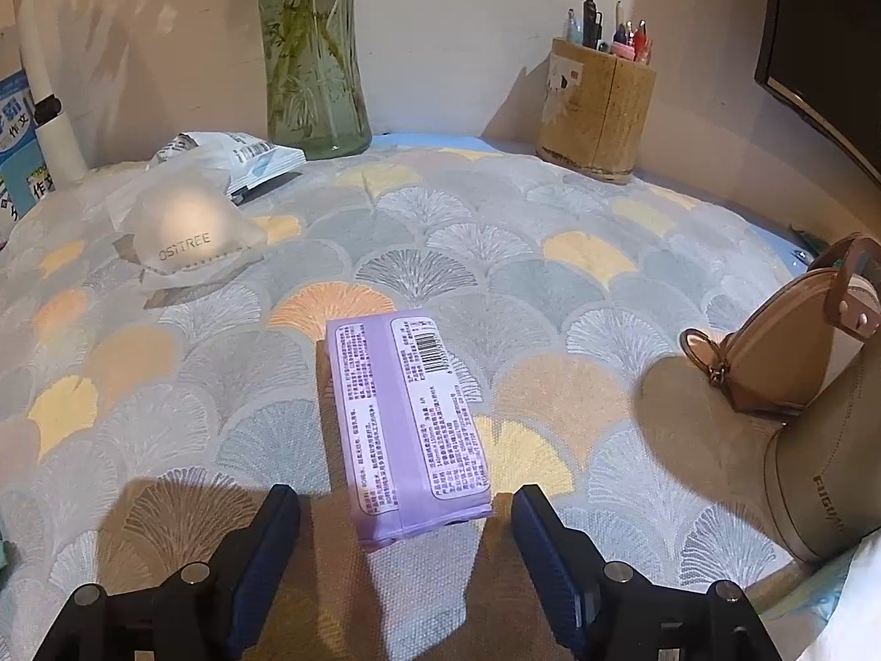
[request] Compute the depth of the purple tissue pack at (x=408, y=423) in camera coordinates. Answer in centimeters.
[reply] Looks like 11.8 centimeters.
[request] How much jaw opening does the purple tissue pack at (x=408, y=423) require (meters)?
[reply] Maybe 0.039 meters.
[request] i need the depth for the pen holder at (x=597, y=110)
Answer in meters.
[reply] Roughly 0.231 meters from the viewpoint.
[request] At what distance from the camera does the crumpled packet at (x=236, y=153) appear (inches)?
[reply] About 8.7 inches.
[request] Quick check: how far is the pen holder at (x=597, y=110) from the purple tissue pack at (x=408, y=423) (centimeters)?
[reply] They're about 29.6 centimeters apart.
